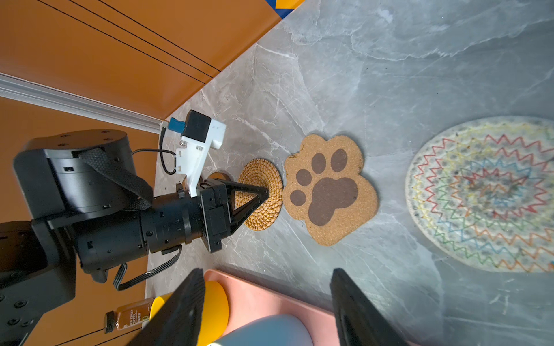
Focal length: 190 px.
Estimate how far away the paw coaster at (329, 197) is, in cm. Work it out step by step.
Real size ≈ 11.4 cm
Edges: (300, 147), (357, 228)
Size in pixels = sqrt((357 - 300)^2 + (228 - 147)^2) = 99 px
Distance = focal length * real size / size in pixels = 190 * 11.4 / 99 = 21.9 cm
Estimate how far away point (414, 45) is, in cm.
19.2
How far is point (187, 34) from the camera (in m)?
0.39
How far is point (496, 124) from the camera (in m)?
0.14
